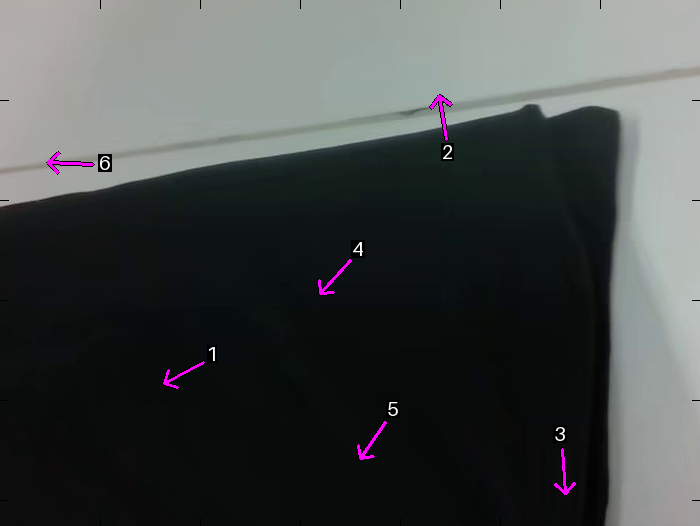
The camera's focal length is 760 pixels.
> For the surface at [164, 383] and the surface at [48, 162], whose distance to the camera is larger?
surface at [48, 162]
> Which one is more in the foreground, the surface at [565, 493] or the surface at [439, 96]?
surface at [565, 493]
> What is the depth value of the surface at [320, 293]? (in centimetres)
33.0
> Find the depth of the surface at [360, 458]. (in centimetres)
27.6
